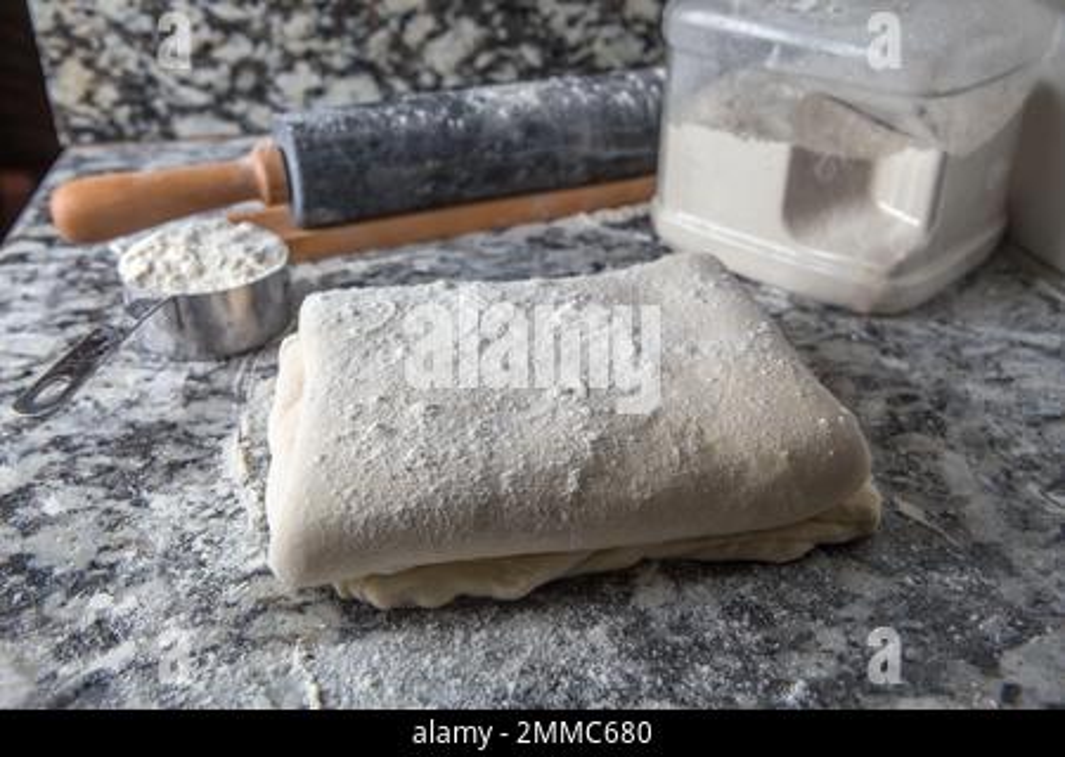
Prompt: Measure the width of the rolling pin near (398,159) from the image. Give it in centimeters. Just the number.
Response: 6

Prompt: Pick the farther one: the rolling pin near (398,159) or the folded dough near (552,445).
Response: rolling pin

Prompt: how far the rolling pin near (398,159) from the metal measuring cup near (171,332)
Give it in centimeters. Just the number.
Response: 16

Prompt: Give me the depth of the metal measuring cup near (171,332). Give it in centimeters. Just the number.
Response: 75

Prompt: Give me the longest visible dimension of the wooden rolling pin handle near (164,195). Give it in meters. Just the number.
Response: 0.12

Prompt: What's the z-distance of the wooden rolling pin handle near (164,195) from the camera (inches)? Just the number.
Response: 32

